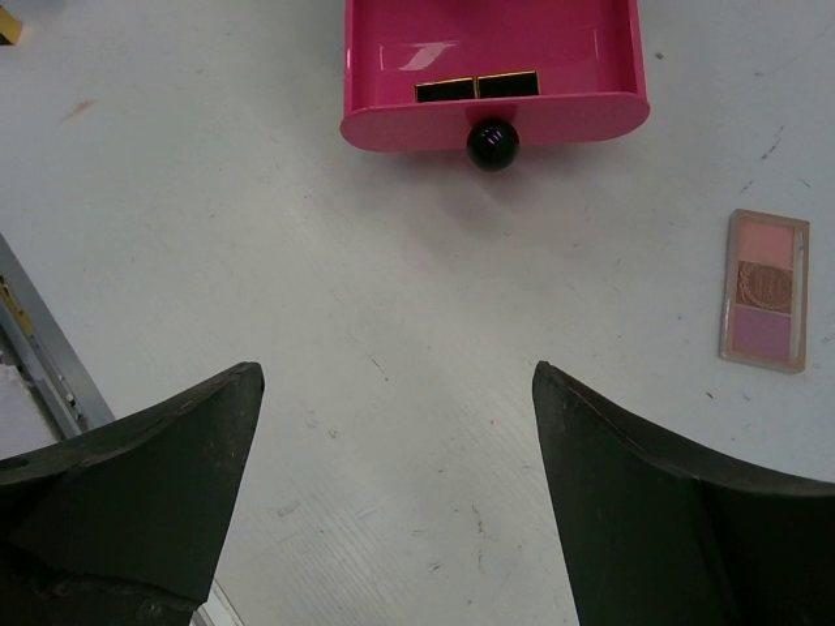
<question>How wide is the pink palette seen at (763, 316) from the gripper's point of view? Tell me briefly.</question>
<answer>Probably around 5.0 centimeters.</answer>
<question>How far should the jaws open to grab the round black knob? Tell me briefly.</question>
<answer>roughly 2.9 centimeters</answer>
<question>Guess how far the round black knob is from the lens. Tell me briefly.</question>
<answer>Roughly 28.7 centimeters.</answer>
